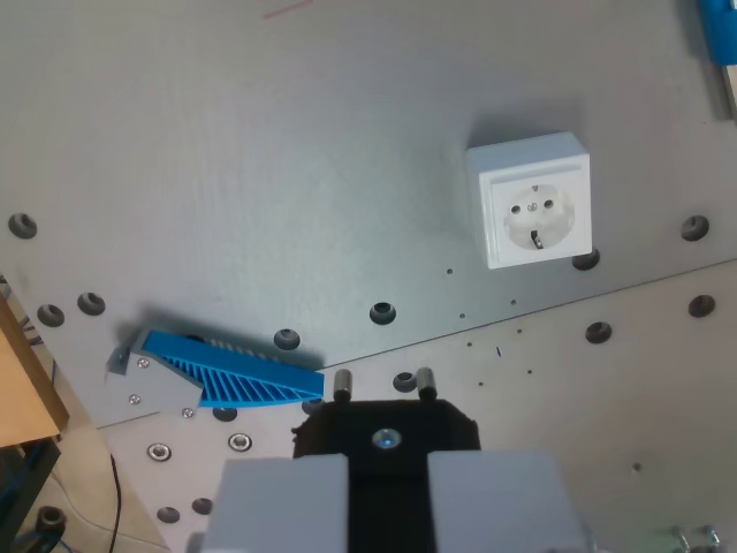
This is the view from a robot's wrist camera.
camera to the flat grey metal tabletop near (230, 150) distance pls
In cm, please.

42.4 centimeters.

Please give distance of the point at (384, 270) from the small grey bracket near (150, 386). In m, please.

0.171 meters.

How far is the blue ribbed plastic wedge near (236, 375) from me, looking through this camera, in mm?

456 millimeters.

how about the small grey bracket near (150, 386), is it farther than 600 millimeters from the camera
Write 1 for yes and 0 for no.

0

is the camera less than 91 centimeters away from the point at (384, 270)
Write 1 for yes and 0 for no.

1

